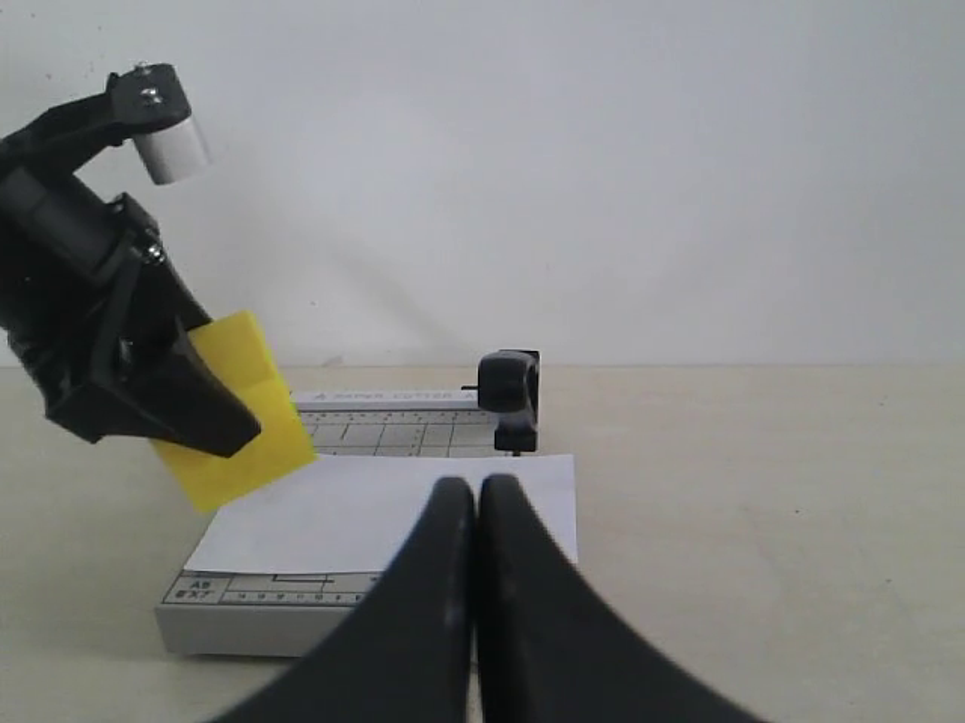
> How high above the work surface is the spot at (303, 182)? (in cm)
Around 18.0 centimeters
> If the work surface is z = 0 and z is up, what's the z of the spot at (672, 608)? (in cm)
Around 0.0 centimeters
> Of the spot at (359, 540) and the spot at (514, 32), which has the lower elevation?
The spot at (359, 540)
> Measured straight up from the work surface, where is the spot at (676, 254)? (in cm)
Around 10.7 centimeters
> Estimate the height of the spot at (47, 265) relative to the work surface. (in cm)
Around 22.3 centimeters
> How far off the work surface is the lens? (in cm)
Around 30.5 centimeters
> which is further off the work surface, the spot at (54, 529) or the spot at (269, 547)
The spot at (269, 547)
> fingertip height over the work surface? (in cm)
Around 22.9 centimeters
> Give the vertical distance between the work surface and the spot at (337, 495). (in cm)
Around 3.9 centimeters
